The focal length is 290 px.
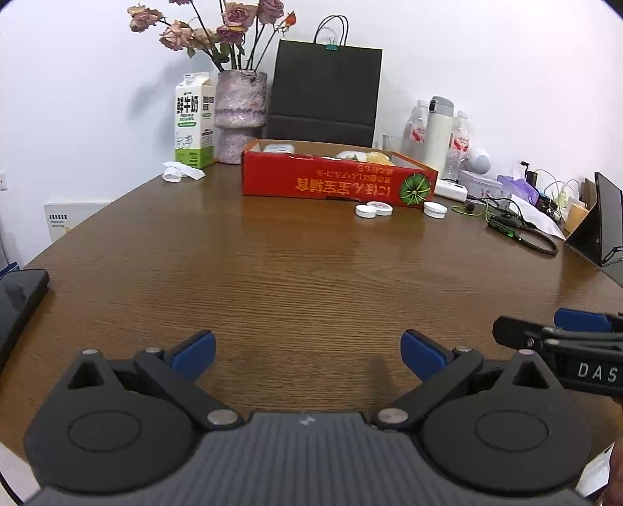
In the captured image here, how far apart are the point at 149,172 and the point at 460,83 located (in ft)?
3.22

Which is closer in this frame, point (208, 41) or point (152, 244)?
point (152, 244)

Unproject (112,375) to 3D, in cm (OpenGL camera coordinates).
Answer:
(-5.8, -3.4, -6.6)

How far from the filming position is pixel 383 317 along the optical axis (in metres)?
0.21

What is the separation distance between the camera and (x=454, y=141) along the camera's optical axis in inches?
27.17

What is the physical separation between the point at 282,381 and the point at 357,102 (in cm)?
63.4

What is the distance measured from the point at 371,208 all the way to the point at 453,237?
0.13 m

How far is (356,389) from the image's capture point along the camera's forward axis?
155mm

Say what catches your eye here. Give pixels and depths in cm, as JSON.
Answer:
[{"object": "black paper bag", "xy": [325, 91], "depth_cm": 59.1}, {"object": "flask", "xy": [438, 132], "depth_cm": 59.2}, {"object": "milk carton", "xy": [194, 122], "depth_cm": 55.6}]

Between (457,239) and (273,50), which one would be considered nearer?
(457,239)

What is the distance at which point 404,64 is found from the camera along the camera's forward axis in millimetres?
632

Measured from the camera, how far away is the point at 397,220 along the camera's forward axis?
0.41 metres

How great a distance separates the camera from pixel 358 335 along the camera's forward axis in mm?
196

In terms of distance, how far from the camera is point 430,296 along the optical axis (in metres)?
0.24

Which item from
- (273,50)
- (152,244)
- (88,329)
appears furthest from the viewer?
(273,50)

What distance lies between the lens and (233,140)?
2.118 feet

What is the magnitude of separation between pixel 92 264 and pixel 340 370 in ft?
0.84

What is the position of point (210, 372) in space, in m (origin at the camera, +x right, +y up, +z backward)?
(-0.058, -0.065, -0.156)
